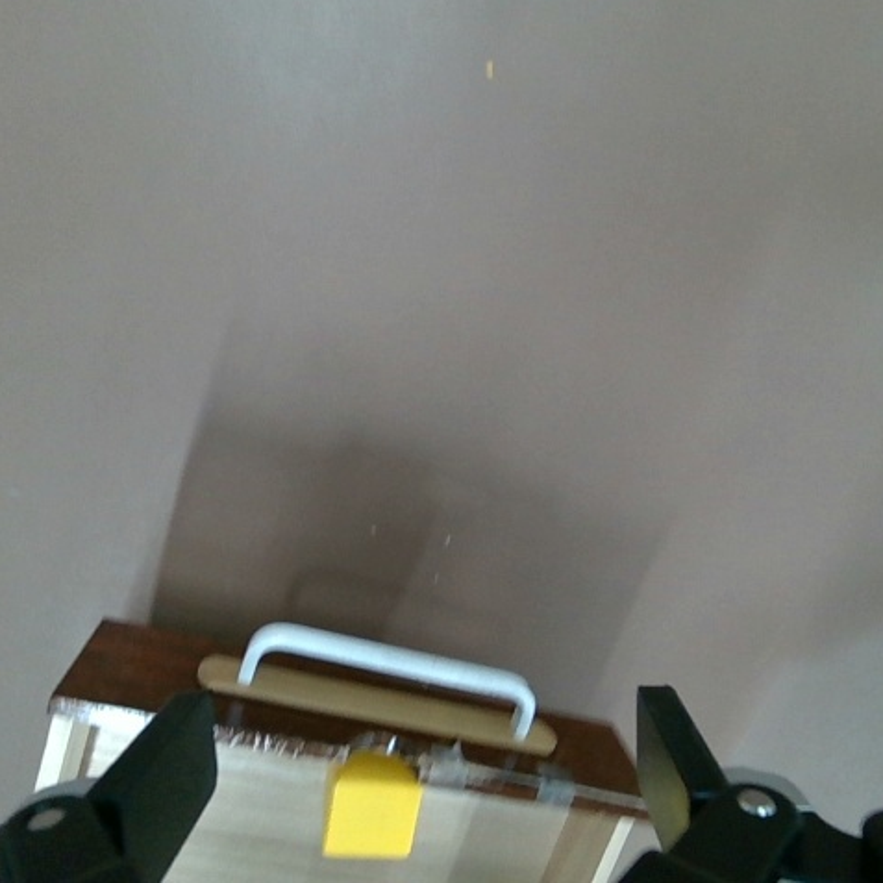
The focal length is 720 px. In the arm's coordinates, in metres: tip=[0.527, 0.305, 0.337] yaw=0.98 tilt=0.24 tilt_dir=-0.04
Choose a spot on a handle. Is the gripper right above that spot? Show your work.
Handle: at (387, 665)
Spot straight below the gripper: (389, 376)
Gap right in the image: about -0.010 m
Gap up in the image: about -0.126 m
Image right, in the arm's axes = (cos(yaw), sin(yaw)) = (cos(0.98), sin(0.98)) = (0.557, 0.830)
Image up, in the arm's axes = (-sin(yaw), cos(yaw)) = (-0.830, 0.557)
Move = gap right * image right + gap up * image up = -0.010 * (0.557, 0.830) + (-0.126) * (-0.830, 0.557) = (0.099, -0.078) m
New position = tip + move = (0.527, 0.305) + (0.099, -0.078) = (0.626, 0.227) m
Distance to move = sqrt(0.099^2 + (-0.078)^2) = 0.126 m
Lined up (within 0.02 m)? 0.126 >= 0.02, so no
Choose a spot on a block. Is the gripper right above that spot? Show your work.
Block: at (373, 809)
Spot straight below the gripper: (389, 376)
Gap right in the image: about -0.022 m
Gap up in the image: about -0.200 m
Image right, in the arm's axes = (cos(yaw), sin(yaw)) = (cos(0.98), sin(0.98)) = (0.557, 0.830)
Image up, in the arm's axes = (-sin(yaw), cos(yaw)) = (-0.830, 0.557)
Move = gap right * image right + gap up * image up = -0.022 * (0.557, 0.830) + (-0.200) * (-0.830, 0.557) = (0.154, -0.130) m
New position = tip + move = (0.527, 0.305) + (0.154, -0.130) = (0.681, 0.175) m
Distance to move = sqrt(0.154^2 + (-0.130)^2) = 0.202 m
Lined up (within 0.02 m)? 0.202 >= 0.02, so no
